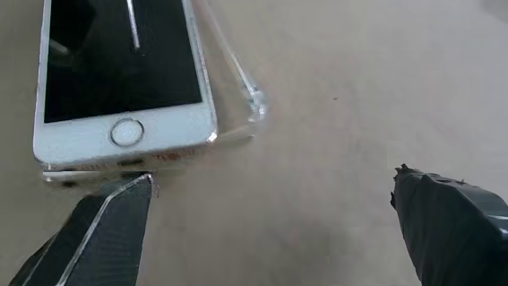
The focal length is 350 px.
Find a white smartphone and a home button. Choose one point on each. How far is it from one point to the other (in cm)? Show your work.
White smartphone: pixel (123, 92), depth ≈ 11.8 cm
Home button: pixel (127, 133), depth ≈ 11.0 cm
Offset in the image plane ≈ 1.5 cm
Depth offset = 11.8 - 11.0 = 0.8 cm
Total distance = √(offset in the image plane² + depth offset²) = √(1.5² + 0.8²) = 1.7 cm
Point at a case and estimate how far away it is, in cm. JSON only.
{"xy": [240, 103], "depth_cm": 13.5}
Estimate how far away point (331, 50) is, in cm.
15.3
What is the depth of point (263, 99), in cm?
13.7
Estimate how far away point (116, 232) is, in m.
0.075
